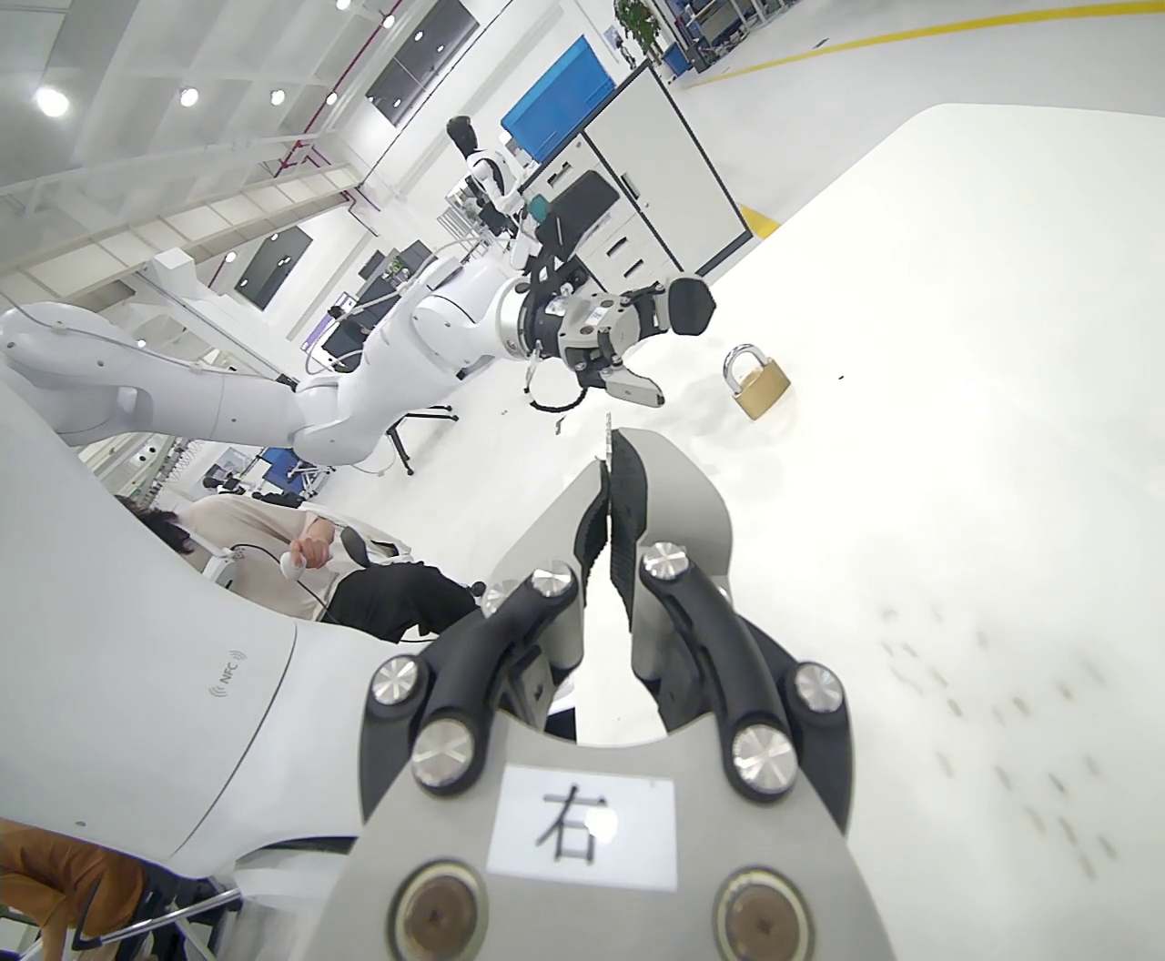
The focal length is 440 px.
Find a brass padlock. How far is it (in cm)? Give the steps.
Location: (766, 381)
Opposite edges: (734, 393), (772, 360)
Size in pixels = sqrt((772 - 734)^2 + (393 - 360)^2) = 50 px
Real size: about 4.0 cm
Depth = focal length * real size / size in pixels = 440 * 4.0 / 50 = 35.2 cm
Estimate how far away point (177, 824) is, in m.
0.289
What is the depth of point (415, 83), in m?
4.707
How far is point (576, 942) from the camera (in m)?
0.043
